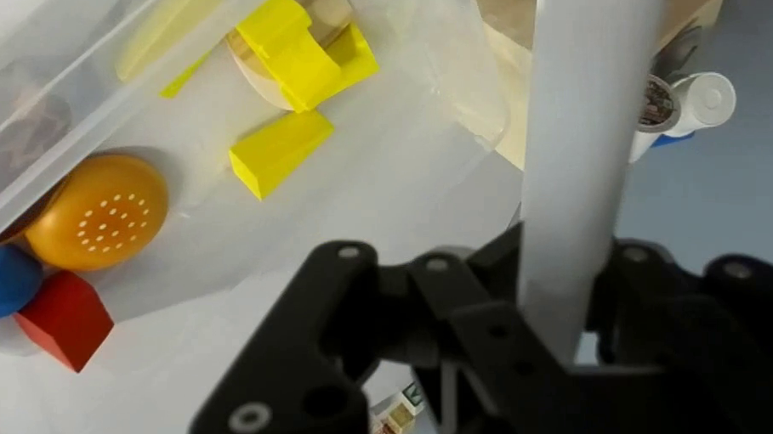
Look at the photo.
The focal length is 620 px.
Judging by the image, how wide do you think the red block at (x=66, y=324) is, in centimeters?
4.5 cm.
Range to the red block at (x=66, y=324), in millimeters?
333 mm.
